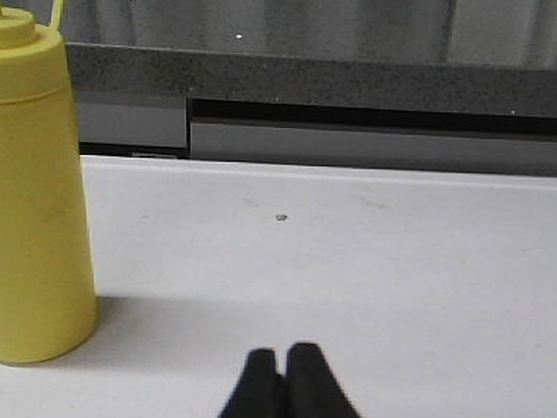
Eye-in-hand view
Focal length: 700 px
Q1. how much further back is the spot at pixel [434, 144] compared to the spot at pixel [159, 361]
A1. Approximately 8.7 inches.

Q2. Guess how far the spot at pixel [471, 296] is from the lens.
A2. That's 17.1 inches.

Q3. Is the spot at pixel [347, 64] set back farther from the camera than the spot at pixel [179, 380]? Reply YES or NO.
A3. YES

